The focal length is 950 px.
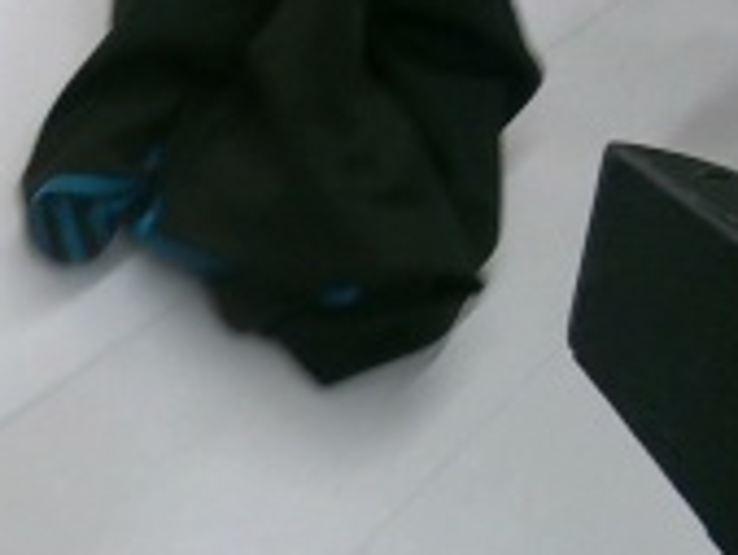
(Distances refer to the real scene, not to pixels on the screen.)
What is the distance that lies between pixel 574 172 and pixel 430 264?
14.7cm

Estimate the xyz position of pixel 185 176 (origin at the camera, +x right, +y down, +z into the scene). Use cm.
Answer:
(-5.7, -3.1, 28.9)

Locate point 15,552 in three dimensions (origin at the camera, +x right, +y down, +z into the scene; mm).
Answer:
(-89, 70, 226)

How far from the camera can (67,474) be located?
0.801 feet

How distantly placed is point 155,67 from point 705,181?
23.1 centimetres

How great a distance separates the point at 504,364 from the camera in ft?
1.05

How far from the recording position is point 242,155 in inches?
11.17

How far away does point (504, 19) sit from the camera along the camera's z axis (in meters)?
0.34

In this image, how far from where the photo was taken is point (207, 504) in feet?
0.83

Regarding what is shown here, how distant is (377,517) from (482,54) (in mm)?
166

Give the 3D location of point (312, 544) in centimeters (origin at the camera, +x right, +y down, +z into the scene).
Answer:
(-1.6, 7.2, 25.7)

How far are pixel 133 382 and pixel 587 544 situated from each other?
0.454 feet

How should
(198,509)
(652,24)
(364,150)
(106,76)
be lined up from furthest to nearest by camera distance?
(652,24)
(106,76)
(364,150)
(198,509)

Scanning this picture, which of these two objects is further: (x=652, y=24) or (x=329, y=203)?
(x=652, y=24)

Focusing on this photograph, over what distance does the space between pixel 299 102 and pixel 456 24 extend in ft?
0.28

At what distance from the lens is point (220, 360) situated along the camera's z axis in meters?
0.28

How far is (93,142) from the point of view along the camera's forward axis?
0.917 ft

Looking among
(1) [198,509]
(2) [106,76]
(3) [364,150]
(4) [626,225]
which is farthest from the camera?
(2) [106,76]

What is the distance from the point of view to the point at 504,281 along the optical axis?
34.5 centimetres

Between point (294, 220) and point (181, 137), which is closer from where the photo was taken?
point (294, 220)

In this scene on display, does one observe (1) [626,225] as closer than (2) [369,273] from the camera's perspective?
Yes

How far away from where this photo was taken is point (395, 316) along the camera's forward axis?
28.6cm

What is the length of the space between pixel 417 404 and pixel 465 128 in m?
0.10
